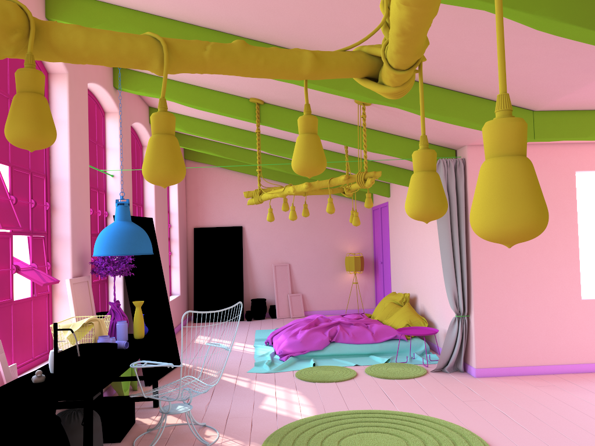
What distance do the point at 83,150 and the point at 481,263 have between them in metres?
4.88

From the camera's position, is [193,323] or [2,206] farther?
[193,323]

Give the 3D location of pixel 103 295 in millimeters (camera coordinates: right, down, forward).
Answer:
(-2521, 871, 6704)

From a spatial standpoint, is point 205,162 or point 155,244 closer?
point 155,244

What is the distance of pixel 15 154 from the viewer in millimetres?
4453

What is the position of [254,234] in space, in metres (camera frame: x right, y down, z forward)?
(-1.04, 0.14, 12.37)

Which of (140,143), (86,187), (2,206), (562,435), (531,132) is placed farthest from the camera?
(140,143)

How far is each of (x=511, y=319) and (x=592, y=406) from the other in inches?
57.1

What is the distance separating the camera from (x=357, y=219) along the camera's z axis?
6.26 m

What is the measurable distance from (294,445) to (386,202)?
7391mm

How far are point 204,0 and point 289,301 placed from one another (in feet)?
28.7

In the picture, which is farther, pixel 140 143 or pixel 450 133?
pixel 140 143

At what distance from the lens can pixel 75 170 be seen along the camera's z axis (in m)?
5.26

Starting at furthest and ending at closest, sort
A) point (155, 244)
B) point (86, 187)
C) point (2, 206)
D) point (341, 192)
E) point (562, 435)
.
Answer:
point (155, 244) → point (341, 192) → point (86, 187) → point (562, 435) → point (2, 206)

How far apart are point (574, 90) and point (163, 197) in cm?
726

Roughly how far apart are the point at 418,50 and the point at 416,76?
3.80m

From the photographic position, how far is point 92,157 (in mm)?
6410

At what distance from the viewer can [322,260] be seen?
12.4m

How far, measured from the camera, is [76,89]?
5.36 meters

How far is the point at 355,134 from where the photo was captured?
6801 mm

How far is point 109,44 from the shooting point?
1.19 meters

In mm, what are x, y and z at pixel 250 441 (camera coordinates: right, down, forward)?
(-424, 1906, 4616)

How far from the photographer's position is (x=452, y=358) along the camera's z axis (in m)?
6.66
